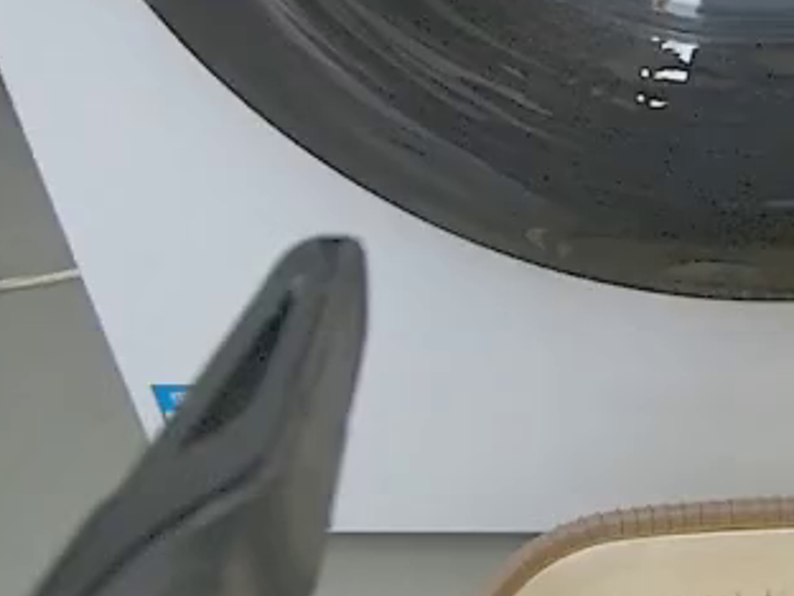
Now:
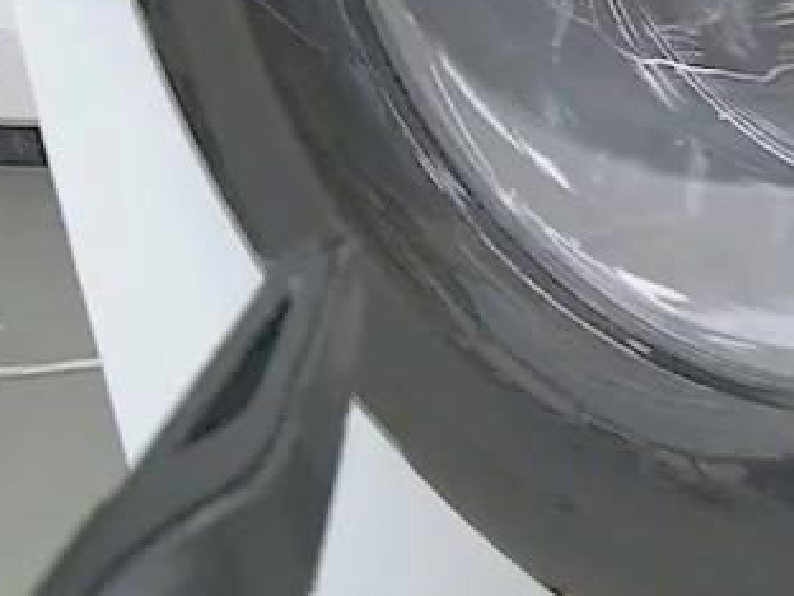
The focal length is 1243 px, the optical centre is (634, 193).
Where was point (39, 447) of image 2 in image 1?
[32, 361]
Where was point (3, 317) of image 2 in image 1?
out of view
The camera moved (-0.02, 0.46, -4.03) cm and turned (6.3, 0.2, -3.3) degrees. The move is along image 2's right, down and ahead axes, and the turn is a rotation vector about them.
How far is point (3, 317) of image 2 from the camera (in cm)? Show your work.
In image 1: out of view, so can't triangulate
Estimated depth ≈ 99.0 cm
